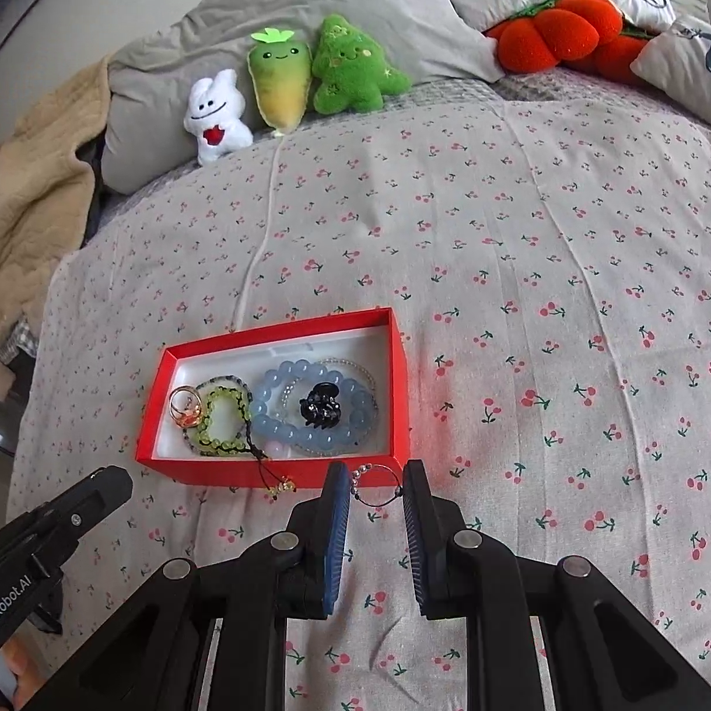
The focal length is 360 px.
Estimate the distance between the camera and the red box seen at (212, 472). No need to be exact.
It's 204 mm away.

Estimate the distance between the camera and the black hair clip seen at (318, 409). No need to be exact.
It's 196 mm away.

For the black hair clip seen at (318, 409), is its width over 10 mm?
yes

